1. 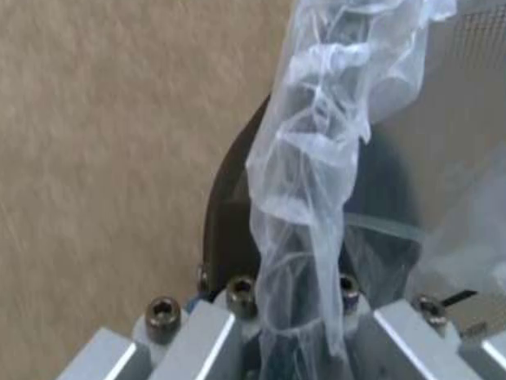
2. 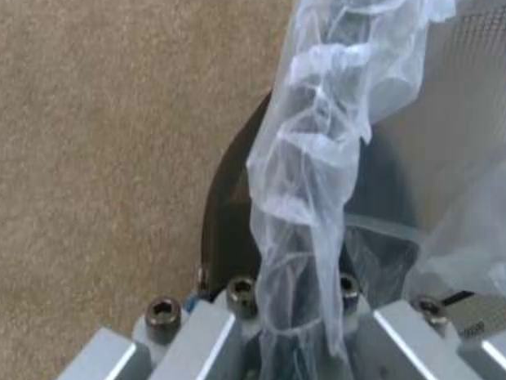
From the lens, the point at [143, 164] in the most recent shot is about 0.414 m away.
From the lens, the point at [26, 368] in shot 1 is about 0.338 m away.
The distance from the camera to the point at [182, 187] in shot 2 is 0.419 m.
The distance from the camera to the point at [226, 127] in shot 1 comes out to 0.441 m.
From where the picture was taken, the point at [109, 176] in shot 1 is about 0.395 m away.
